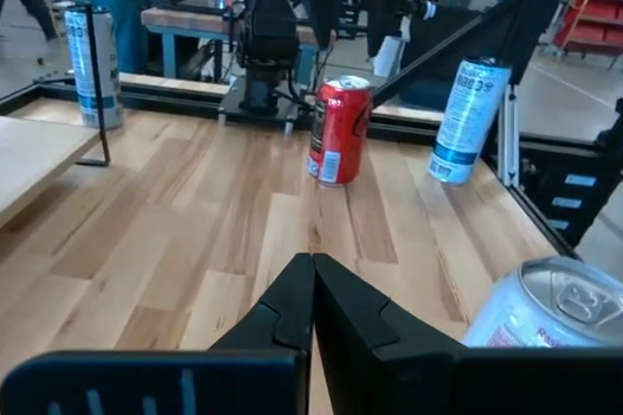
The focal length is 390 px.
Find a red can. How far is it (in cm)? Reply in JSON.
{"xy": [342, 96], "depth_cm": 42.0}
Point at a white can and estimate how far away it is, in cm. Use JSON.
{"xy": [75, 13], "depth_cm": 47.4}
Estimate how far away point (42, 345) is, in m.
0.261
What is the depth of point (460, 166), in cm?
50.3
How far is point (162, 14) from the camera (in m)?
1.580
